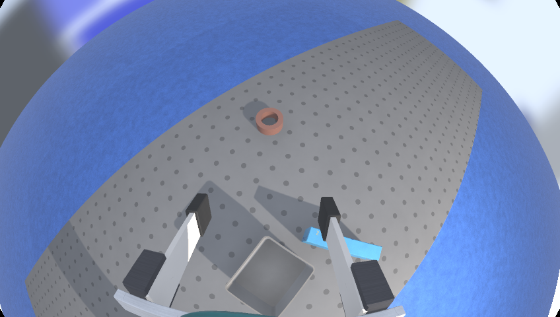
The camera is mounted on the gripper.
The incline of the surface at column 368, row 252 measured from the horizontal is 0°.
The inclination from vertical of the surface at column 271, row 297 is 90°.
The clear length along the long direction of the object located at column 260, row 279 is 8.6cm.
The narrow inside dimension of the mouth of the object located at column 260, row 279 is 7.3cm.
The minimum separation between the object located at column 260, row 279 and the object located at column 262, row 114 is 18.0cm.
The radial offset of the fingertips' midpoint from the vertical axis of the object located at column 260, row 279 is 7.3cm.
